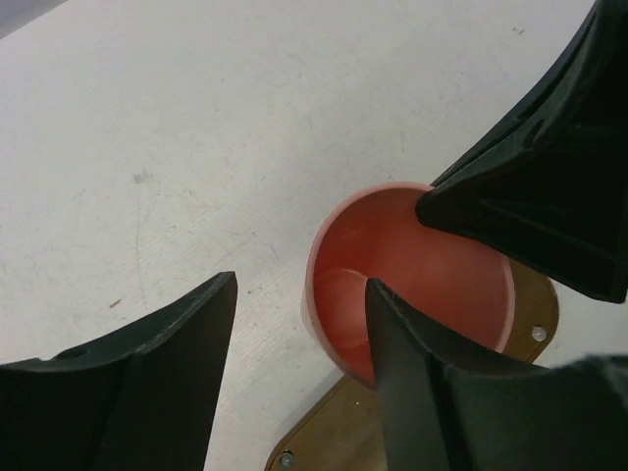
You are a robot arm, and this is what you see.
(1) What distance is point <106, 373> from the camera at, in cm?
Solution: about 6.3 centimeters
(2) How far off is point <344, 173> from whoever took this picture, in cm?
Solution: about 39.4 centimeters
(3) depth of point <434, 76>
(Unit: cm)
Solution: about 42.4 centimeters
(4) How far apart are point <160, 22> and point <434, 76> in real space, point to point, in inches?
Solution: about 12.8 inches
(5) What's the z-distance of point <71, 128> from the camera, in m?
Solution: about 0.416 meters
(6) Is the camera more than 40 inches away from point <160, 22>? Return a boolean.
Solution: false
